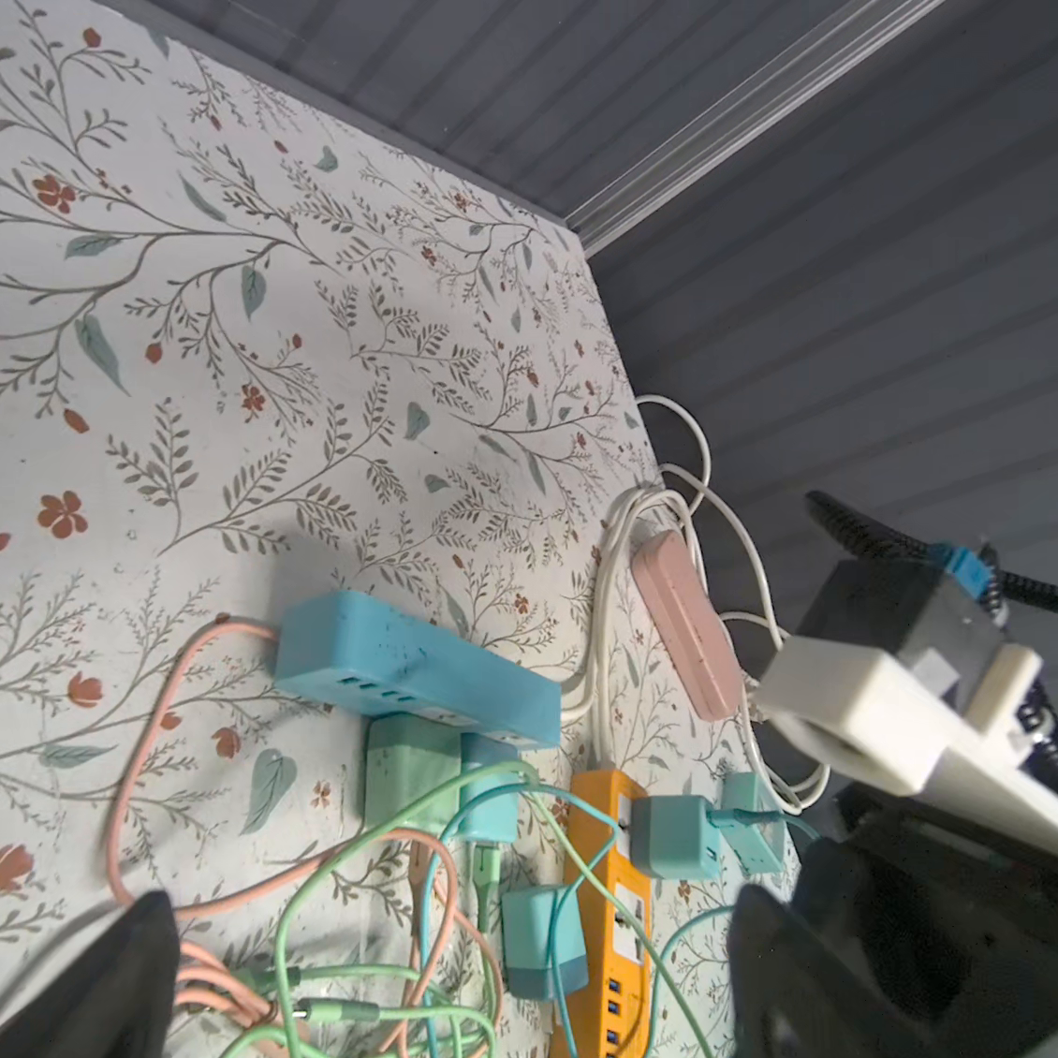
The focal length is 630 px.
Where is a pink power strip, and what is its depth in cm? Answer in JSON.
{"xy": [683, 614], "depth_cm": 55.8}
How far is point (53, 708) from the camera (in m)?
0.209
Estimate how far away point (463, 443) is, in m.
0.429
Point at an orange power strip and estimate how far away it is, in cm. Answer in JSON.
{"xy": [609, 1008], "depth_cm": 33.3}
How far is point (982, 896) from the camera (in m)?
0.152
